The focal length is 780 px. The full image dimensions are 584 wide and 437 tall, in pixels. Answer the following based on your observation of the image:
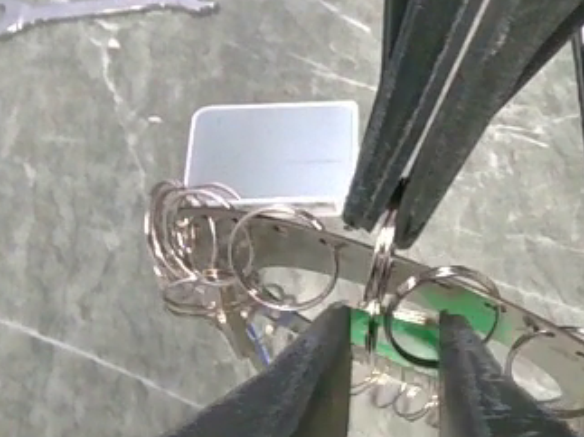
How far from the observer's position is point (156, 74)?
555mm

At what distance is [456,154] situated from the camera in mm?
122

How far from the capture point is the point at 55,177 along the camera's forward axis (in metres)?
0.530

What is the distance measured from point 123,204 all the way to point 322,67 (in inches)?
6.21

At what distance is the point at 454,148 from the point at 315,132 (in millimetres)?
368

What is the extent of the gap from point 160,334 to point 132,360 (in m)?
0.020

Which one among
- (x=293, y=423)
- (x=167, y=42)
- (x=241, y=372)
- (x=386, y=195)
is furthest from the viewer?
(x=167, y=42)

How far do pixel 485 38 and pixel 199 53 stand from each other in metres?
0.463

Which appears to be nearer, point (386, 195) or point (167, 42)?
point (386, 195)

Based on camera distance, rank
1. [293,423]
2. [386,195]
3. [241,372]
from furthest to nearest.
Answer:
[241,372] > [386,195] > [293,423]

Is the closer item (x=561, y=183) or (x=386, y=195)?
(x=386, y=195)

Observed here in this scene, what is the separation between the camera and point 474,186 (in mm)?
476

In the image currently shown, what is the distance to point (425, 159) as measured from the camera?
0.124 meters

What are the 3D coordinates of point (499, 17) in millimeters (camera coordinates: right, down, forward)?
(30, -29, 109)

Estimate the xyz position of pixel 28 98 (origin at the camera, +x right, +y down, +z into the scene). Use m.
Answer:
(-0.174, -0.080, 0.563)

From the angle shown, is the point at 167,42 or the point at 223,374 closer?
the point at 223,374

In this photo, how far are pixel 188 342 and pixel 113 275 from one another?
66 mm

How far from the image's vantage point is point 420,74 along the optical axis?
11.8 centimetres

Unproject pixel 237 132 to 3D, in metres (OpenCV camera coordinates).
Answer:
(-0.031, -0.053, 0.495)

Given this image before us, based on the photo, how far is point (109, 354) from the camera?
0.468m

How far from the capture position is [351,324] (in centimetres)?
15.0

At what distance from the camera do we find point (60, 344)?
1.562 ft

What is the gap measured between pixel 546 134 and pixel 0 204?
1.142 feet
